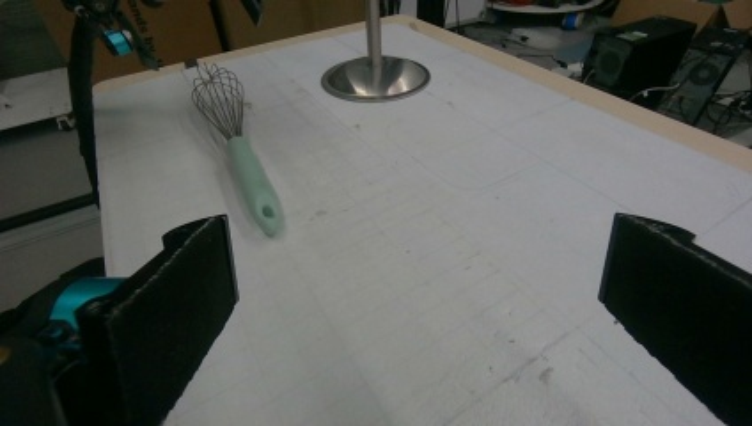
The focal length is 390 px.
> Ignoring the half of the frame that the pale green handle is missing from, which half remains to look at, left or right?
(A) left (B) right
A
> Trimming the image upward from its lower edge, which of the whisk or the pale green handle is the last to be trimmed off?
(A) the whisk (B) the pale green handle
A
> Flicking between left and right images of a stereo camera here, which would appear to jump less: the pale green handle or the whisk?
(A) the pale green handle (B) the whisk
B
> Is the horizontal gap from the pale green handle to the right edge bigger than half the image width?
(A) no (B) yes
B
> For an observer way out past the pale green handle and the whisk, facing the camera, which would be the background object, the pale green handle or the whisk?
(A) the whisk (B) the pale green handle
B
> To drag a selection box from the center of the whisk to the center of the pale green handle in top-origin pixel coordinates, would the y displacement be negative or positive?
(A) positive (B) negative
A
